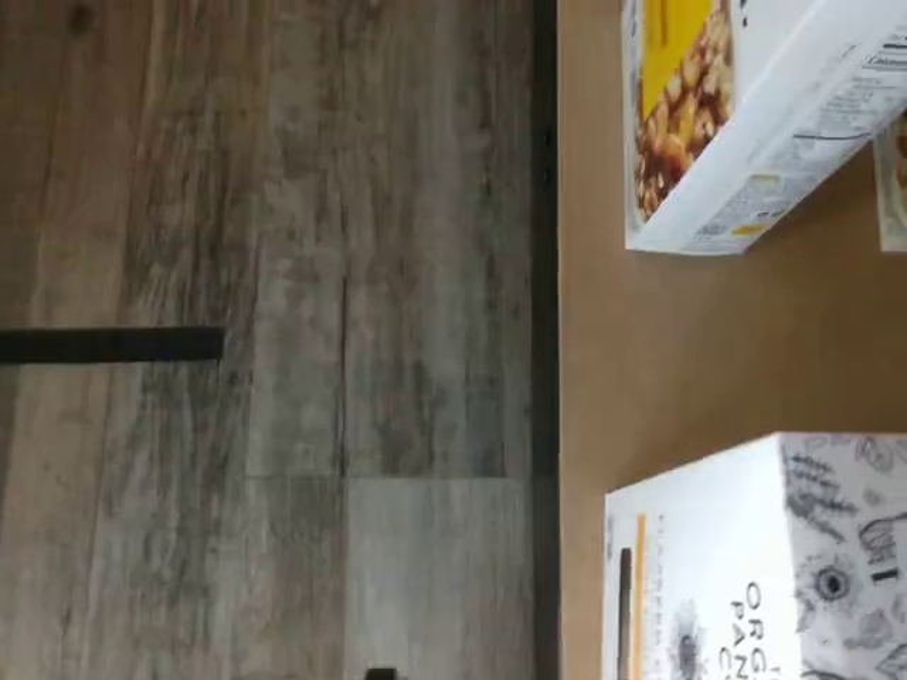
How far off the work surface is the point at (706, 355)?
0.0 cm
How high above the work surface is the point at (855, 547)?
18.5 cm
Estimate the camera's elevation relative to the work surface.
38.3 cm
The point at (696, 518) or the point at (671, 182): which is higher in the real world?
the point at (696, 518)
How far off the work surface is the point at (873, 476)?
18.5 cm
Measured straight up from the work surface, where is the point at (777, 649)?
17.5 cm
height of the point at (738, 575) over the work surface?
15.6 cm
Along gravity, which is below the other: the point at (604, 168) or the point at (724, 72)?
the point at (604, 168)
